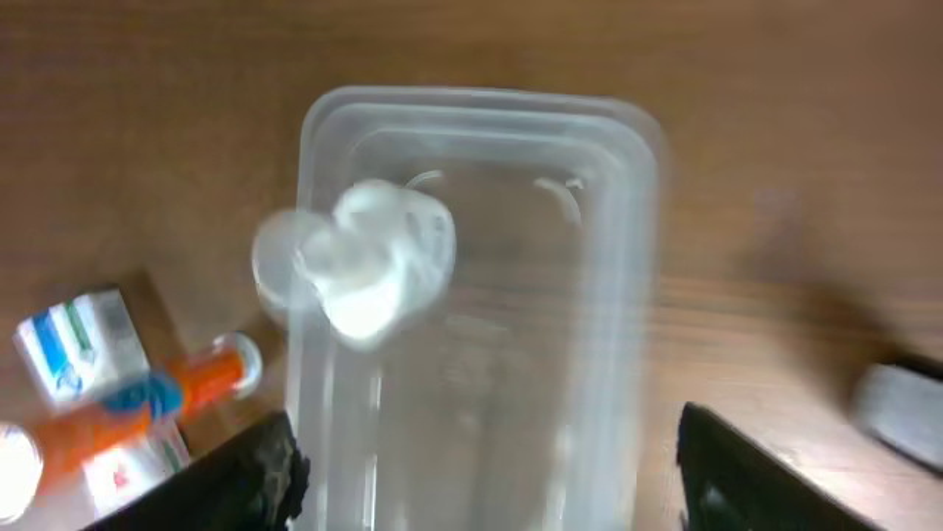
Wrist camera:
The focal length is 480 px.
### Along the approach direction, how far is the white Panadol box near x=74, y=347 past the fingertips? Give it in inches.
Close to 6.2 in.

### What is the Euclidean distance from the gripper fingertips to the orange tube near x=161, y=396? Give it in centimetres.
19.3 cm in a straight line.

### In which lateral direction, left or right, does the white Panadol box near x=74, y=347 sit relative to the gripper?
That's left.

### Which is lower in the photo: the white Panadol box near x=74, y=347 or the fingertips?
The fingertips are lower in the photo.

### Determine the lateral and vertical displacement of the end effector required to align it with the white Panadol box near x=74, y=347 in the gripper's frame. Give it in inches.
The gripper should go 9.1 in to the left and 3.5 in down.

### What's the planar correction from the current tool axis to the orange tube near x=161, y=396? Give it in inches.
To center the orange tube near x=161, y=396 on the tool axis, the gripper moves 5.7 in to the left and 3.0 in down.

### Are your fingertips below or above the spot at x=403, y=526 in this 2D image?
The fingertips appear above the spot at x=403, y=526 in the 2D image.

